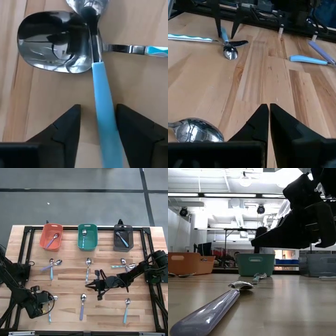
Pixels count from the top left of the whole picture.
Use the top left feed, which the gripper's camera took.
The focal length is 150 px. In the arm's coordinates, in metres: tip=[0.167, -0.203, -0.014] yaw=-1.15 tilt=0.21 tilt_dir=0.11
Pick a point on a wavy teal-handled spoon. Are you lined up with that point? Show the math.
Wavy teal-handled spoon: pixel (160, 50)
Going straight down, the gripper lands at: (100, 111)
Error right in the picture ~ 0.034 m
Error up in the picture ~ 0.043 m
Picture right, in the arm's axes = (cos(yaw), sin(yaw)) = (cos(-1.15), sin(-1.15)) = (0.408, -0.913)
Picture up, in the arm's axes = (-sin(yaw), cos(yaw)) = (0.913, 0.408)
Move = error right * picture right + error up * picture up = 0.034 * (0.408, -0.913) + 0.043 * (0.913, 0.408) = (0.053, -0.013) m
New position = tip + move = (0.167, -0.203) + (0.053, -0.013) = (0.220, -0.216) m
Distance to move = sqrt(0.053**2 + (-0.013)**2) = 0.055 m
Lined up (within 0.02 m)? 0.055 >= 0.02, so no
